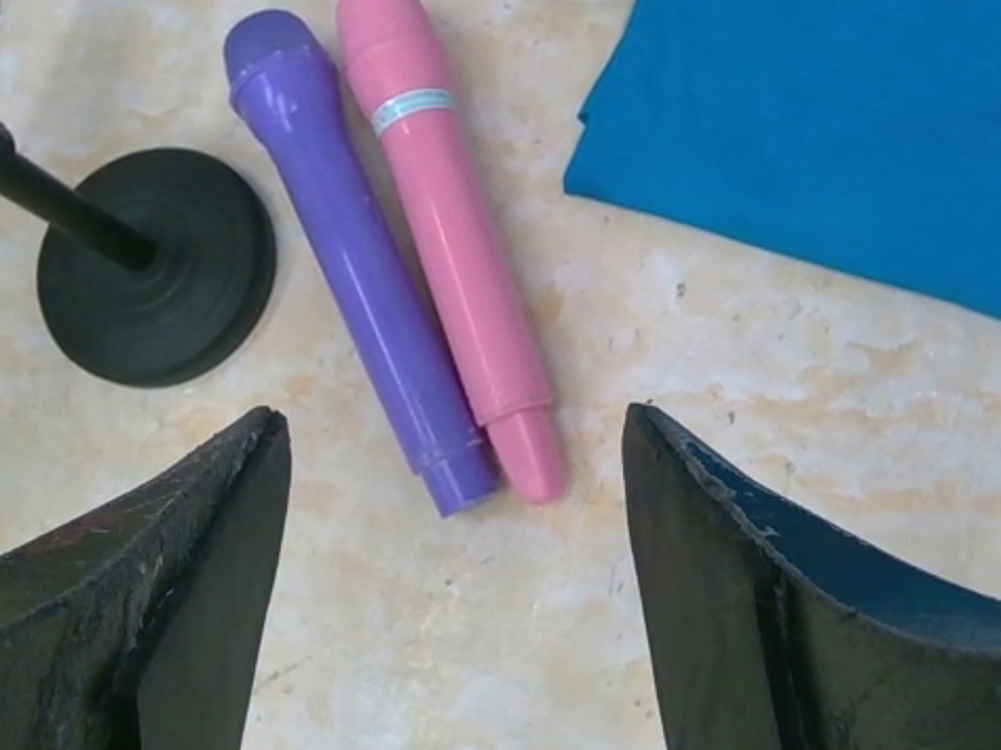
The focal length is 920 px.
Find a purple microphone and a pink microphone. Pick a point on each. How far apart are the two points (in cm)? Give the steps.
Purple microphone: pixel (277, 60), depth ≈ 38.8 cm
Pink microphone: pixel (395, 64), depth ≈ 38.6 cm
Offset in the image plane ≈ 5.1 cm
Depth offset = 38.8 - 38.6 = 0.2 cm
Straight-line distance = √(offset in the image plane² + depth offset²) = √(5.1² + 0.2²) = 5.1 cm
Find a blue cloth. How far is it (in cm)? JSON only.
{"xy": [923, 89], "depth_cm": 37.2}
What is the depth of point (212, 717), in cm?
10.4
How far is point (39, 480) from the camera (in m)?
0.408
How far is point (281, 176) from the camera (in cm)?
39.8
